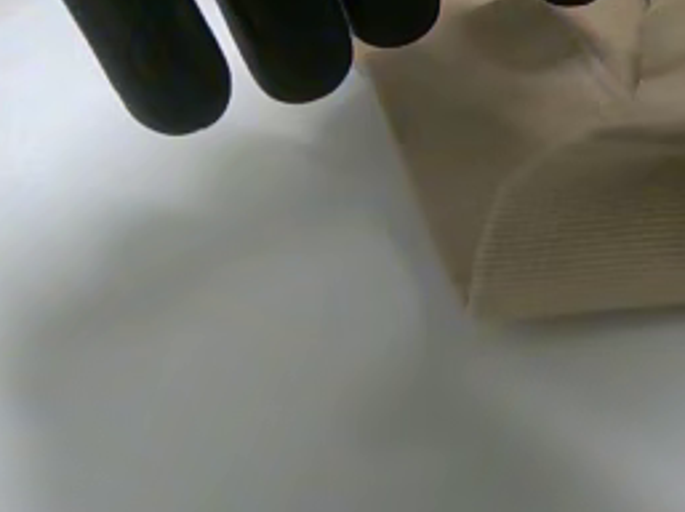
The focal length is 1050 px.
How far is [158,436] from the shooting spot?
0.134 m

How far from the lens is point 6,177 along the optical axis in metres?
0.218

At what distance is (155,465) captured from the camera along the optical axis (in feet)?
0.428

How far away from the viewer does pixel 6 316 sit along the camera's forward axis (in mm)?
172

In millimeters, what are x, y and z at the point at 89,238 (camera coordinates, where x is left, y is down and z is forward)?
(42, -3, 182)

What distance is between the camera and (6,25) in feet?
0.983

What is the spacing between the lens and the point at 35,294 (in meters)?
0.174

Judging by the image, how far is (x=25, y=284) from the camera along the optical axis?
179 millimetres

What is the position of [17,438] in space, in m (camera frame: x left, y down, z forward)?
(0.041, 0.023, 0.144)

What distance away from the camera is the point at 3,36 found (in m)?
0.293

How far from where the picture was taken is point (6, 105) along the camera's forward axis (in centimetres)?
25.1
